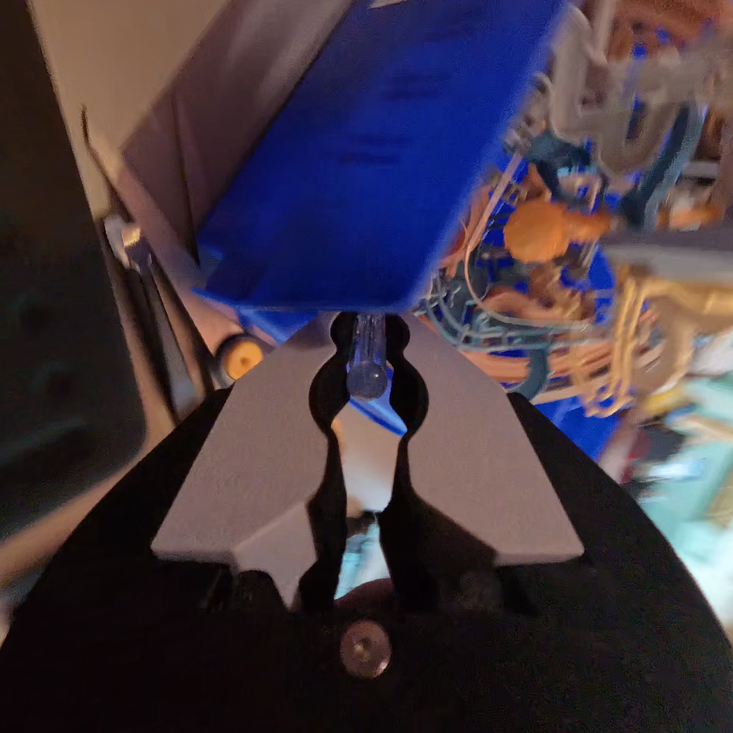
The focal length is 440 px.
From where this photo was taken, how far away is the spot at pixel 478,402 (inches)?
around 3.6 in
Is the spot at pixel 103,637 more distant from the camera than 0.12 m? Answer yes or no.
no
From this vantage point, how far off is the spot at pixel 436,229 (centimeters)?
around 8.9 cm
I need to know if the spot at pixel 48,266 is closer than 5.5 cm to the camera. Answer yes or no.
no
